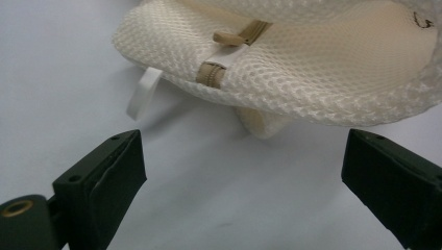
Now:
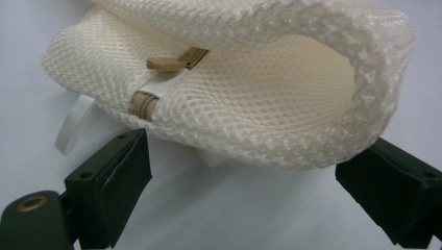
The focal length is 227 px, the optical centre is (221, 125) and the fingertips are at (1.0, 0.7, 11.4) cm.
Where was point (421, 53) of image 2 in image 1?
out of view
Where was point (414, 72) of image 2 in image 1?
out of view
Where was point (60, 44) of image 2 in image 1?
[131, 22]
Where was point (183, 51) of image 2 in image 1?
[240, 29]
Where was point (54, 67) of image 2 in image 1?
[125, 42]
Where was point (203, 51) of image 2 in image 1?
[260, 29]
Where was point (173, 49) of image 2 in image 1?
[232, 27]
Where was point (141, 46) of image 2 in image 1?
[202, 24]
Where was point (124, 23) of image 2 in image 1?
[184, 4]
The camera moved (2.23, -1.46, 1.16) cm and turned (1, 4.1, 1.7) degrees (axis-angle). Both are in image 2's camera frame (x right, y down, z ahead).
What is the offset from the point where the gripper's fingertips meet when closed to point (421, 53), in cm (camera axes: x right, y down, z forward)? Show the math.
In image 1: out of view, so can't triangulate
Depth by eye ≈ 24.7 cm
Right of the camera ≈ 22.0 cm
Down from the camera ≈ -7.9 cm
Offset = (right, down, depth) − fingertips = (22.0, -7.9, 24.7) − (1.0, 0.7, 11.4) = (21.0, -8.6, 13.3) cm
Between the fingers? no
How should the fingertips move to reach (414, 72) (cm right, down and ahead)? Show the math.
In image 1: out of view, so can't triangulate
Depth by eye ≈ 23.2 cm
Right of the camera ≈ 20.0 cm
Down from the camera ≈ -5.5 cm
Offset = (right, down, depth) − fingertips = (20.0, -5.5, 23.2) − (1.0, 0.7, 11.4) = (19.0, -6.2, 11.8) cm
Between the fingers? no
